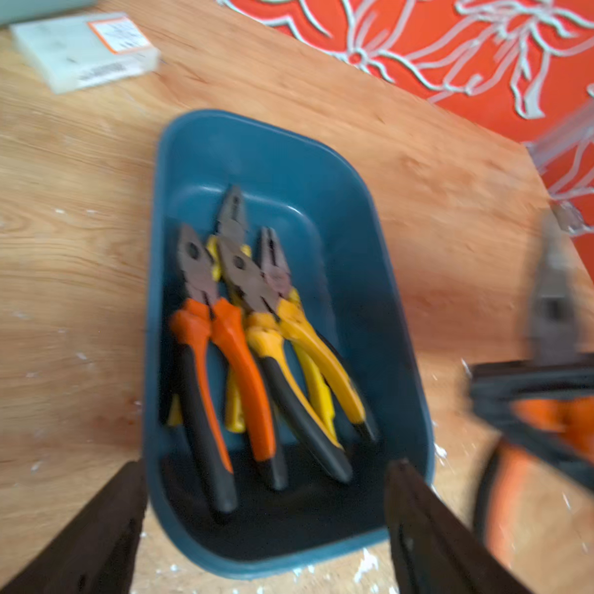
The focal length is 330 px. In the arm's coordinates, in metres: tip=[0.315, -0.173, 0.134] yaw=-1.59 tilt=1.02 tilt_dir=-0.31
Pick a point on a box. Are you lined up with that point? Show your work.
Box: at (346, 217)
Where the gripper would land if lowered straight down: (176, 477)
Error right in the picture ≈ 0.109 m
Error up in the picture ≈ 0.175 m
Picture right, in the arm's axes = (cos(yaw), sin(yaw)) = (cos(-1.59), sin(-1.59)) = (-0.019, -1.000)
Picture up, in the arm's axes = (-sin(yaw), cos(yaw)) = (1.000, -0.019)
Move = error right · picture right + error up · picture up = 0.109 · (-0.019, -1.000) + 0.175 · (1.000, -0.019) = (0.173, -0.112) m
Goal = tip + move = (0.315, -0.173) + (0.173, -0.112) = (0.488, -0.285) m
Distance to move = √(0.173² + (-0.112)²) = 0.206 m
Lined up (within 0.02 m)? 0.206 ≥ 0.02, so no
